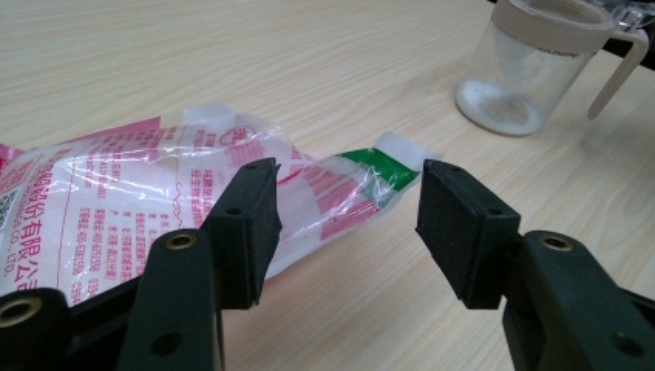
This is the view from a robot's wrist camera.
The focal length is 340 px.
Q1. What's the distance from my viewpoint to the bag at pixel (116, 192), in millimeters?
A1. Its depth is about 152 mm.

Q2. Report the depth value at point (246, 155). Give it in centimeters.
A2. Somewhere near 18.0 cm.

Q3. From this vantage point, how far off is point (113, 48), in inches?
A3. Close to 12.1 in.

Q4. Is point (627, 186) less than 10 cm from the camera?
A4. Nope.

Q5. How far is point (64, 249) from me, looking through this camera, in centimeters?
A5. It's roughly 12.6 cm from the lens.

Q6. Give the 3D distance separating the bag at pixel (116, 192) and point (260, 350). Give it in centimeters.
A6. Close to 9.8 cm.

